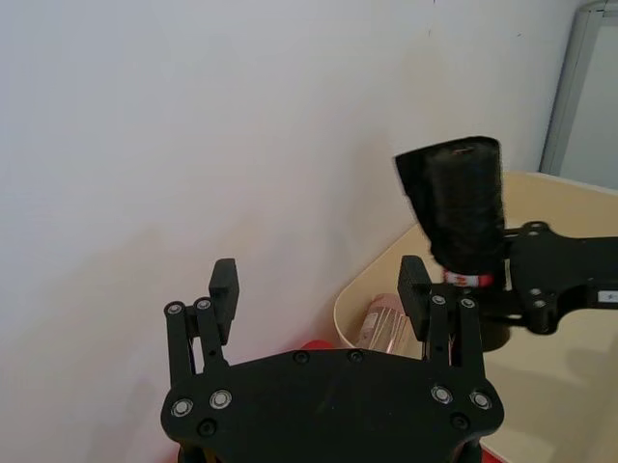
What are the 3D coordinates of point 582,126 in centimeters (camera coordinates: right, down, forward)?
(45.5, -17.6, 62.3)

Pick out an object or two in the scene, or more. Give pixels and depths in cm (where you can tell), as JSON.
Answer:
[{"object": "red-and-white sticker", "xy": [465, 280], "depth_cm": 24.2}, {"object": "garbage bag", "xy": [459, 213]}]

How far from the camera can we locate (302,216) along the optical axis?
31.7 centimetres

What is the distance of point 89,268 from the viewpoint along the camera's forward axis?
0.202 meters

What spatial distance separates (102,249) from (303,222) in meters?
0.159

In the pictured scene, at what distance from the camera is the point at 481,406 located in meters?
0.102

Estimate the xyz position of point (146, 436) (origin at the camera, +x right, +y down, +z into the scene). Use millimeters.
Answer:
(-113, 142, 263)

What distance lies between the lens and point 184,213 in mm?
235

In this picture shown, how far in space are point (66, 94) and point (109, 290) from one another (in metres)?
0.105

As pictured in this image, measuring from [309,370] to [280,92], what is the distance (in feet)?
0.662

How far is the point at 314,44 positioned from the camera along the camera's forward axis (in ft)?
0.873

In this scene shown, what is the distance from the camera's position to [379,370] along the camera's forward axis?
0.368 feet

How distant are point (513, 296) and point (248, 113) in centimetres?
20.1

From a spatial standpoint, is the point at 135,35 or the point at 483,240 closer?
the point at 135,35

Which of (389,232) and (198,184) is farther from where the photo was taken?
(389,232)

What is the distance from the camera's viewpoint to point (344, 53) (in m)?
0.289

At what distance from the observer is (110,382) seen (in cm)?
22.8

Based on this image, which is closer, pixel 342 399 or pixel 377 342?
pixel 342 399
